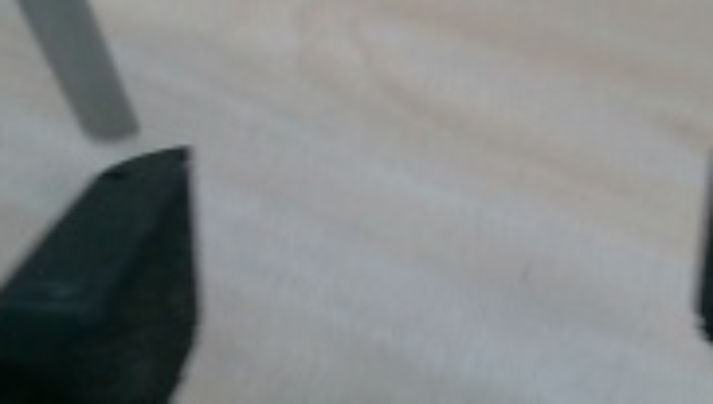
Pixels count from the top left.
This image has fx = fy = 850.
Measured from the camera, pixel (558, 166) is 17 centimeters away.
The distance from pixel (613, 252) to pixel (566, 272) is 1 centimeter.
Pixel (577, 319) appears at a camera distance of 15 centimeters.
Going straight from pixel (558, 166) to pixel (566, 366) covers 4 centimeters.
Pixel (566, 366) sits 15 centimeters from the camera.
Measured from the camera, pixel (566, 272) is 16 centimeters away.
